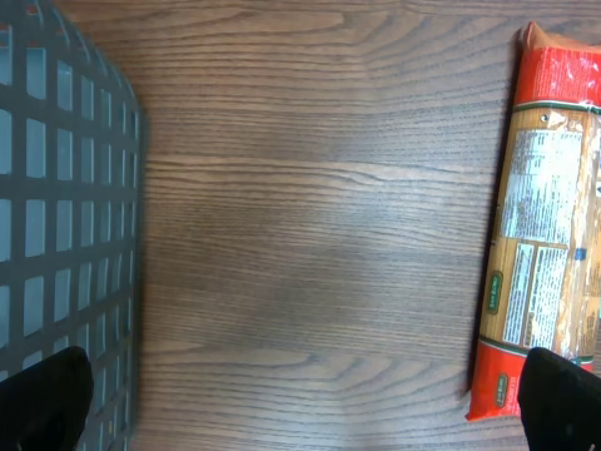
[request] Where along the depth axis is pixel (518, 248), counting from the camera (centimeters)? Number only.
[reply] 30.3
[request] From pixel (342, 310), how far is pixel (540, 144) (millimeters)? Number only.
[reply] 198
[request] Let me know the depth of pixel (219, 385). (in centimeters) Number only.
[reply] 36.0
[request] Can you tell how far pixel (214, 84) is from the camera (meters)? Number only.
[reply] 0.348
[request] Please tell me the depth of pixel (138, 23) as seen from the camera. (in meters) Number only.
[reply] 0.352
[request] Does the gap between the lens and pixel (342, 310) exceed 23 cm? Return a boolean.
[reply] True
